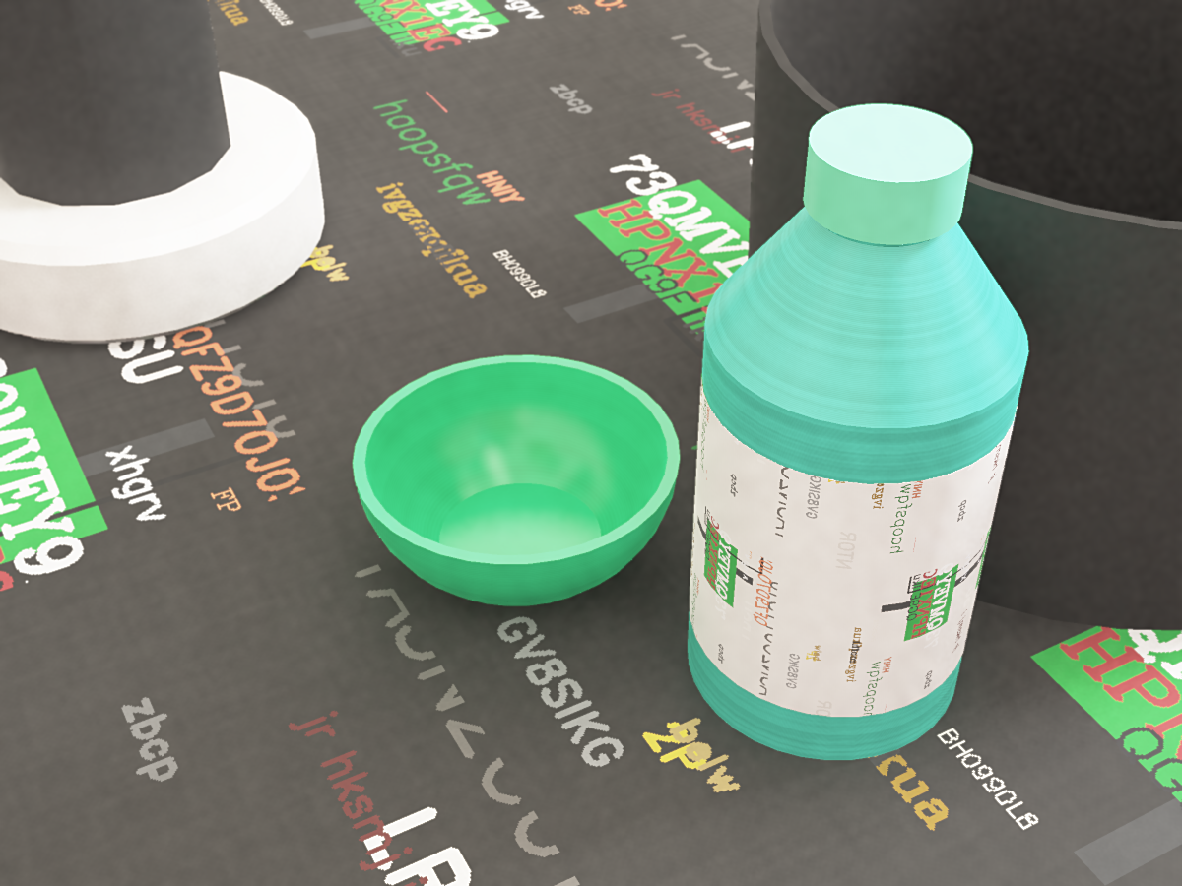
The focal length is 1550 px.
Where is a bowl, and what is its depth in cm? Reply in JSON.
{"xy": [516, 476], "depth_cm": 42.0}
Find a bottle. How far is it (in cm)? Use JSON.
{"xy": [851, 448], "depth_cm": 29.4}
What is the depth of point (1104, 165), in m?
0.511
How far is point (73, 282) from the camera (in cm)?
45.8
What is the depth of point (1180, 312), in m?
0.322
